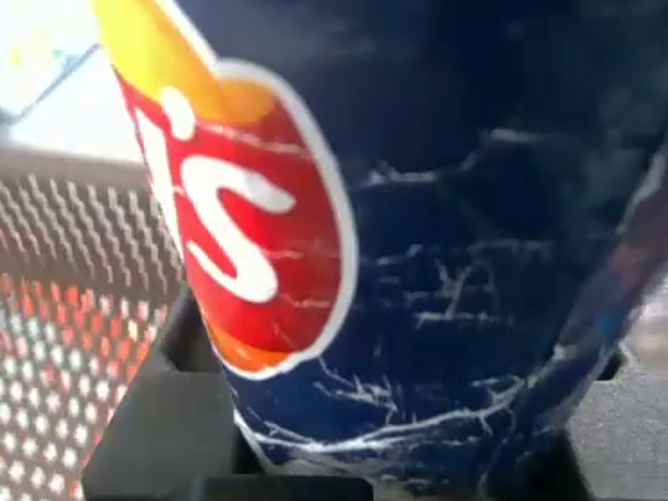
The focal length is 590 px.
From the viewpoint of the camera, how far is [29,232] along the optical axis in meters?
0.318

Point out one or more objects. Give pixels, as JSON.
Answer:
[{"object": "blue can", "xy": [469, 223]}]

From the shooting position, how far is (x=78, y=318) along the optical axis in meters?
0.320

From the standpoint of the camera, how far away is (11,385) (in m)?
0.305

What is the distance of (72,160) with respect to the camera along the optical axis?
11.14 inches

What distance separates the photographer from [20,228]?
318 millimetres

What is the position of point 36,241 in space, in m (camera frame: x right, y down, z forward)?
(-0.163, -0.005, 0.320)

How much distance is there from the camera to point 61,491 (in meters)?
0.274

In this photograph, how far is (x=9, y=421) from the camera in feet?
0.969

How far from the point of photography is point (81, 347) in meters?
0.312
